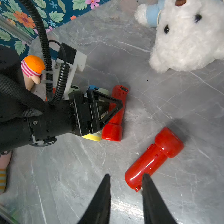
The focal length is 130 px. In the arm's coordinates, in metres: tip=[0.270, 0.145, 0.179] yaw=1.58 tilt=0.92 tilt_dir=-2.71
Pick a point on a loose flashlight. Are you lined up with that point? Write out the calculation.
Loose flashlight: at (151, 161)
Spot straight below the gripper: (166, 167)
Gap right in the picture ≈ -0.018 m
Gap up in the picture ≈ 0.010 m
Picture right, in the arm's axes = (cos(yaw), sin(yaw)) = (cos(1.58), sin(1.58)) = (-0.009, 1.000)
Picture up, in the arm's axes = (-sin(yaw), cos(yaw)) = (-1.000, -0.009)
Move = gap right × picture right + gap up × picture up = -0.018 × (-0.009, 1.000) + 0.010 × (-1.000, -0.009) = (-0.010, -0.018) m
Target = tip + move = (0.270, 0.145) + (-0.010, -0.018) = (0.260, 0.127) m
Distance to move = √((-0.010)² + (-0.018)²) = 0.021 m
Lined up (within 0.02 m)? 0.021 ≥ 0.02, so no
